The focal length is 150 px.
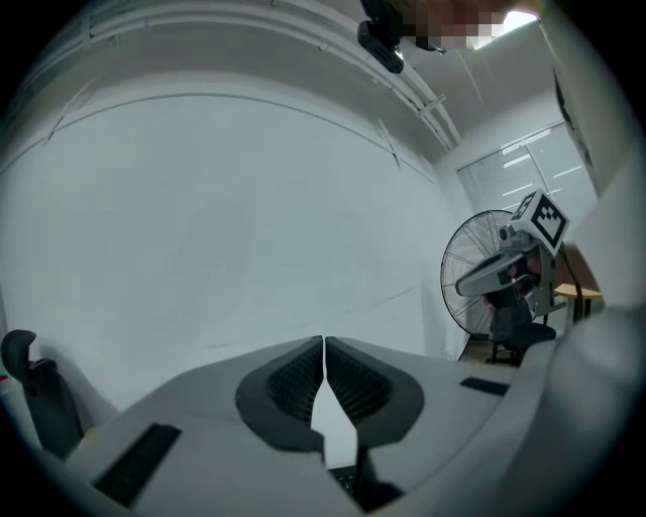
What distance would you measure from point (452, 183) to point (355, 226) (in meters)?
2.289

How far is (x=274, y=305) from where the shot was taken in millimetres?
438

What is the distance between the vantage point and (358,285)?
620 millimetres

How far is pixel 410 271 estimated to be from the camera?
849 millimetres

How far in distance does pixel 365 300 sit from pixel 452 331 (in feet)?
4.105

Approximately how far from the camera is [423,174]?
1.458 meters

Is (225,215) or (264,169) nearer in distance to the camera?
(225,215)

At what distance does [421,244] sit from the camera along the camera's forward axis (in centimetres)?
100.1

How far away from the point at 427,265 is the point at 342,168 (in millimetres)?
885

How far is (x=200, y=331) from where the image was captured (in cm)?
31.9

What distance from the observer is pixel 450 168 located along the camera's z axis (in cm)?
171.5

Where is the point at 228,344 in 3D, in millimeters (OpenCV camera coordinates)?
(-261, 236, 348)

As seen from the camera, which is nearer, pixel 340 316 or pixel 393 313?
pixel 340 316

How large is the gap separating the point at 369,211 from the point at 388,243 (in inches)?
7.83

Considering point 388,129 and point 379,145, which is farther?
point 388,129

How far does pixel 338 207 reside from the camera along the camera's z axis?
2.143 ft

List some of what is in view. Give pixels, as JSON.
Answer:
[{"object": "keys", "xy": [348, 485]}]

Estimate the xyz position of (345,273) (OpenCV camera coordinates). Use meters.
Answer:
(0.089, 0.055, 0.598)
